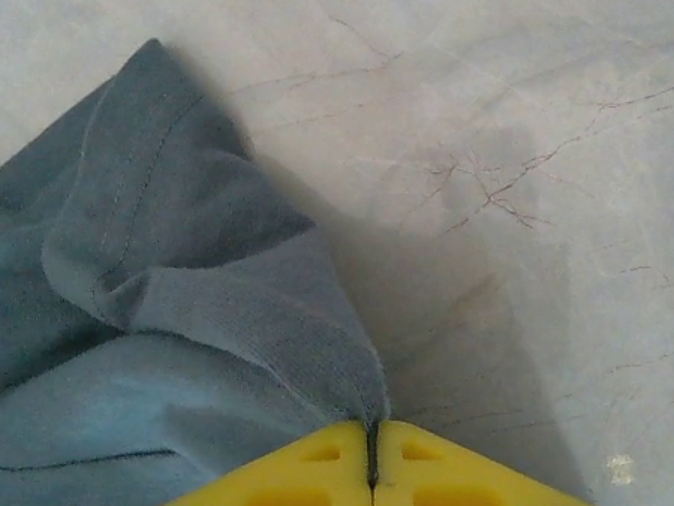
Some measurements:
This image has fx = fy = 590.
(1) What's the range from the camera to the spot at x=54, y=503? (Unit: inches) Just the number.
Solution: 7.5
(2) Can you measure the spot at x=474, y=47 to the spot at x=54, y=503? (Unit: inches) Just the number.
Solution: 7.4
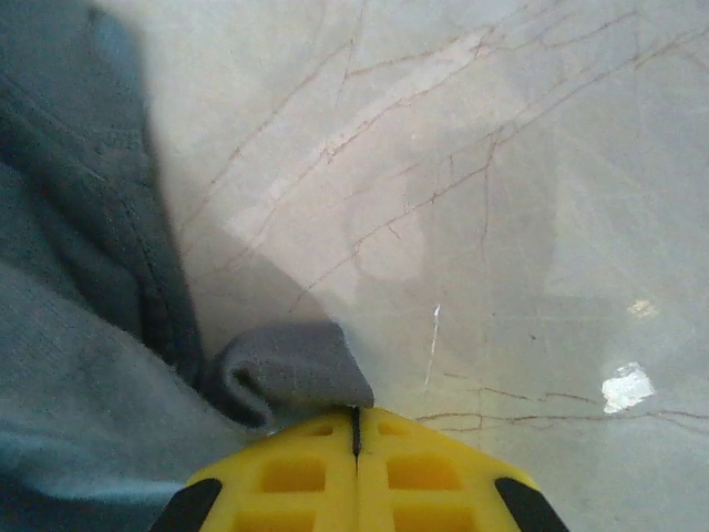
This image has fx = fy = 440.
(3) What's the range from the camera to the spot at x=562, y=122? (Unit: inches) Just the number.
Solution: 3.0
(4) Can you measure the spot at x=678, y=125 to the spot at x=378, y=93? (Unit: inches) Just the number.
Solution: 2.0
